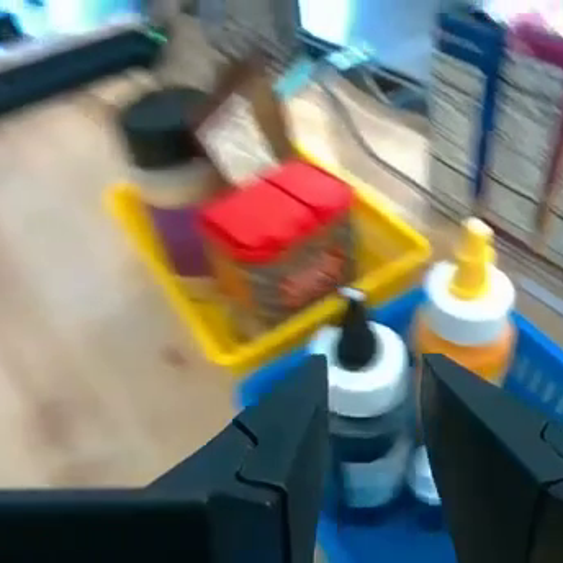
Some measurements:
Q: After the wrist spins the camera 180 degrees about its viewing axis, where does the orange-topped bottle at [470, 311] appear, left or right?
A: left B: right
A: A
Q: Suppose the orange-topped bottle at [470, 311] gets carried past the red block at [280, 221] to its far side. Would it go right or left across the image?
A: left B: right
A: A
